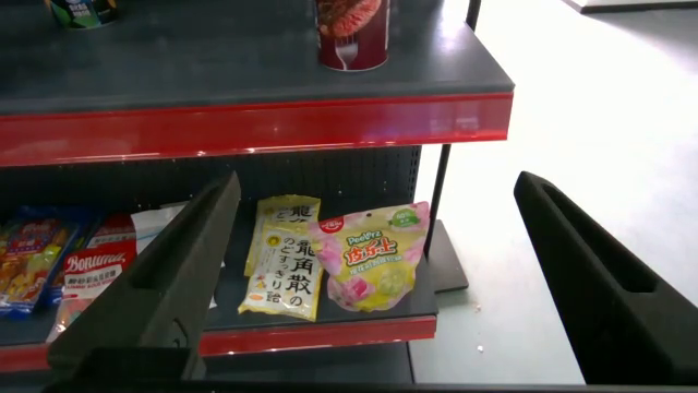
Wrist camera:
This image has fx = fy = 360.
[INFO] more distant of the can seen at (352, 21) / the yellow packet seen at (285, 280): the yellow packet
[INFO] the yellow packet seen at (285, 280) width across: 4.7 inches
